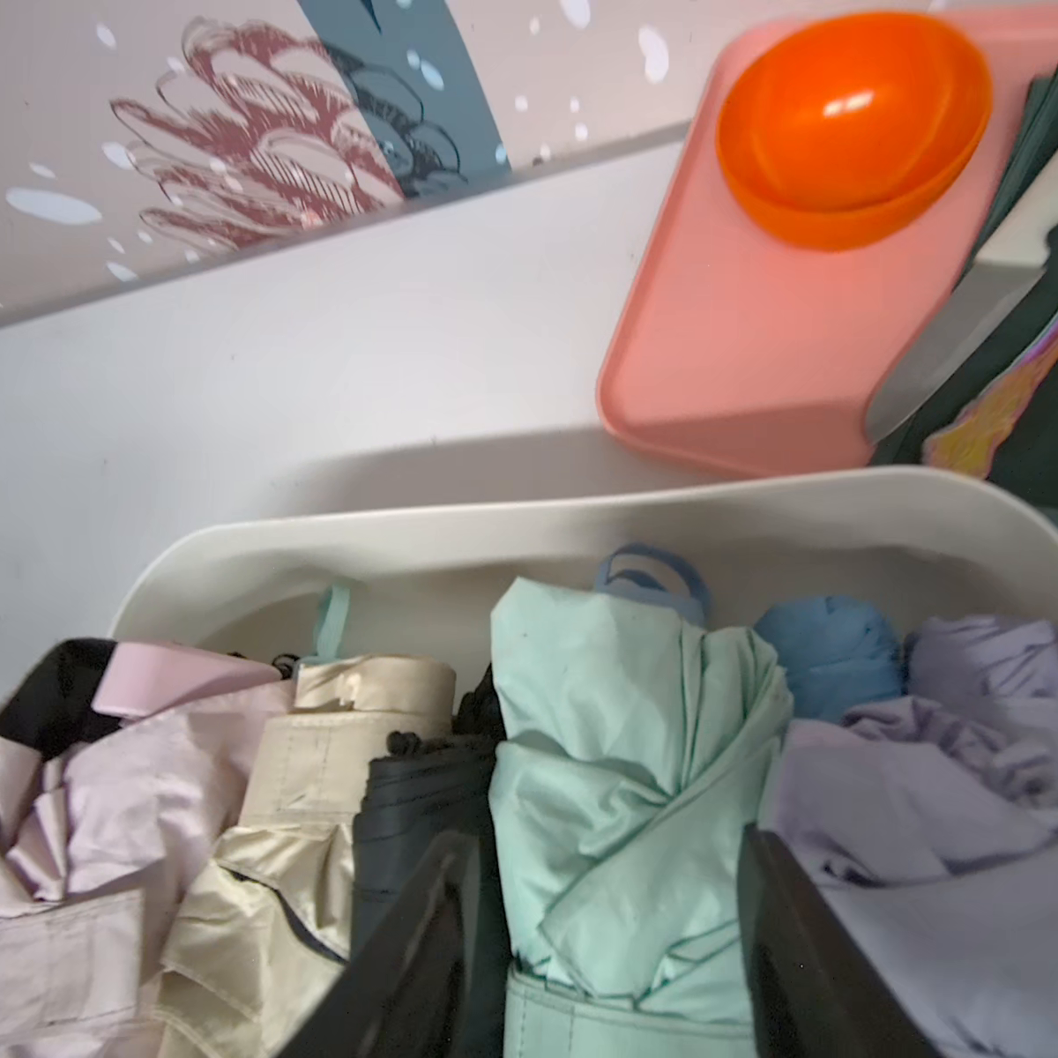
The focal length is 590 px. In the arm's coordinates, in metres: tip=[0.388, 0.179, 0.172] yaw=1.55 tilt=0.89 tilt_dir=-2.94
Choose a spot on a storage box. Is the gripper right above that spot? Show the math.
Storage box: at (577, 523)
Where the gripper would land: (663, 839)
Error right in the image: about -0.035 m
Error up in the image: about 0.095 m
Image right, in the arm's axes = (cos(yaw), sin(yaw)) = (cos(1.55), sin(1.55)) = (0.021, 1.000)
Image up, in the arm's axes = (-sin(yaw), cos(yaw)) = (-1.000, 0.021)
Move = error right * image right + error up * image up = -0.035 * (0.021, 1.000) + 0.095 * (-1.000, 0.021) = (-0.096, -0.033) m
Goal = tip + move = (0.388, 0.179) + (-0.096, -0.033) = (0.292, 0.146) m
Length of the move = sqrt((-0.096)^2 + (-0.033)^2) = 0.102 m
Lined up (within 0.02 m)? 0.102 >= 0.02, so no
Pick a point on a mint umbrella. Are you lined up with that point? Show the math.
Mint umbrella: at (622, 733)
Where the gripper would land: (663, 839)
Error right in the image: about -0.009 m
Error up in the image: about 0.023 m
Image right, in the arm's axes = (cos(yaw), sin(yaw)) = (cos(1.55), sin(1.55)) = (0.021, 1.000)
Image up, in the arm's axes = (-sin(yaw), cos(yaw)) = (-1.000, 0.021)
Move = error right * image right + error up * image up = -0.009 * (0.021, 1.000) + 0.023 * (-1.000, 0.021) = (-0.023, -0.009) m
Goal = tip + move = (0.388, 0.179) + (-0.023, -0.009) = (0.365, 0.170) m
Length of the move = sqrt((-0.023)^2 + (-0.009)^2) = 0.025 m
Lined up (within 0.02 m)? 0.025 >= 0.02, so no
